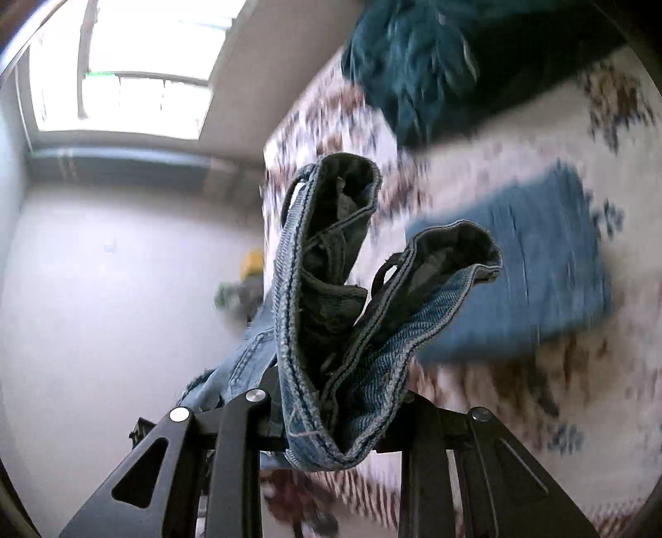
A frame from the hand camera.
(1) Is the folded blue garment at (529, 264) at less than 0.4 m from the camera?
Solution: Yes
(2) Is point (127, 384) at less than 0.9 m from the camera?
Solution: No
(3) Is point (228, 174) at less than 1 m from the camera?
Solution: No
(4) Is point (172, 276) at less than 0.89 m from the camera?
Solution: No
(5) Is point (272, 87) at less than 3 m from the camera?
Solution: Yes
